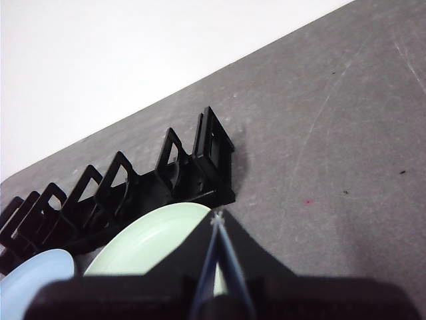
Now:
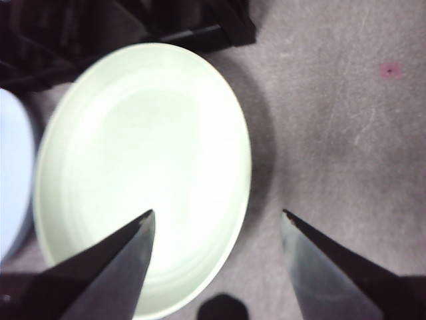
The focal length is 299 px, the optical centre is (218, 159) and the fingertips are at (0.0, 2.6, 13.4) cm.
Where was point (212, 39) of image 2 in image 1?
[209, 199]
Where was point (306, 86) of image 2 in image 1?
[264, 216]
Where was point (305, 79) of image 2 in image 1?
[263, 213]
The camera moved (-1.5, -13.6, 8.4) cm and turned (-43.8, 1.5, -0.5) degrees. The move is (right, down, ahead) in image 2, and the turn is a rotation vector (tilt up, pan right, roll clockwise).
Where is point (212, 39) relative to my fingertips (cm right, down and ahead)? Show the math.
In image 1: (209, 199)
Lens distortion: small
Without the rotation = (209, 199) rotated by (43.8, -1.5, 0.5) degrees = (199, -60)
Disparity in y = -60 - 39 = -99 px
Pixels from centre = -60 - 159 = -219 px
Depth = (focal length · move down - pixels from centre · move ahead) / disparity = (299 · (-13.6) - (-219) · 8.4) / (-99) = (-4066.4 - (-1839.6)) / (-99) = -2226.8 / (-99) = 22.5 cm
Right of the camera = (x - centre x) · depth / focal length = (212 - 218) · 22.5 / 299 = -0.5 cm
Down from the camera = (y - centre y) · depth / focal length = (39 - 159) · 22.5 / 299 = -9.0 cm
Offset = (right, down, depth) - fingertips = (-0.5, -9.0, 22.5) - (0.0, 2.6, 13.4) = (-0.5, -11.6, 9.1) cm
Would closing now pinch that exact spot? no
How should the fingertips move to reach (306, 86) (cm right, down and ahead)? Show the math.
In image 1: (264, 216)
Lens distortion: small
Without the rotation = (264, 216) rotated by (43.8, -1.5, 0.5) degrees = (263, -34)
Disparity in y = -34 - 86 = -120 px
Pixels from centre = -34 - 159 = -193 px
Depth = (focal length · move down - pixels from centre · move ahead) / disparity = (299 · (-13.6) - (-193) · 8.4) / (-120) = (-4066.4 - (-1621.2)) / (-120) = -2445.2 / (-120) = 20.4 cm
Right of the camera = (x - centre x) · depth / focal length = (306 - 218) · 20.4 / 299 = 6.0 cm
Down from the camera = (y - centre y) · depth / focal length = (86 - 159) · 20.4 / 299 = -5.0 cm
Offset = (right, down, depth) - fingertips = (6.0, -5.0, 20.4) - (0.0, 2.6, 13.4) = (6.0, -7.6, 7.0) cm
Would closing now pinch that exact spot? no
